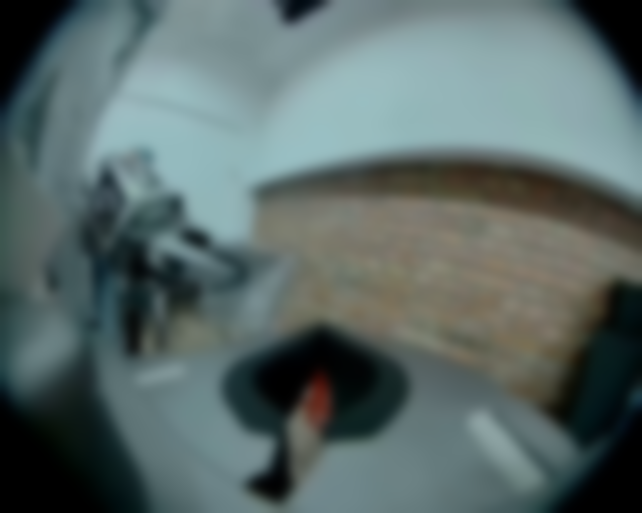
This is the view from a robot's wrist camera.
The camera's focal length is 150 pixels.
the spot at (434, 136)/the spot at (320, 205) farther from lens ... spot at (320, 205)
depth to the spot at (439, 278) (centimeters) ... 50.3
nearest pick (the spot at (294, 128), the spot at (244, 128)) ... spot at (294, 128)
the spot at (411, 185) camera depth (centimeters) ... 58.7
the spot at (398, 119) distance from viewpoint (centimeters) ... 47.5
